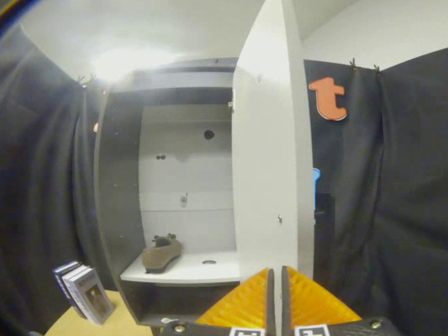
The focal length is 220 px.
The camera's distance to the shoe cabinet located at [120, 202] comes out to 62cm.
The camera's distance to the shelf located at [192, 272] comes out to 53cm.
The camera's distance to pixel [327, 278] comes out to 92cm.
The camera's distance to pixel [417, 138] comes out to 68cm.
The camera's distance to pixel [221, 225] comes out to 79cm.
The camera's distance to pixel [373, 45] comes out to 99cm.
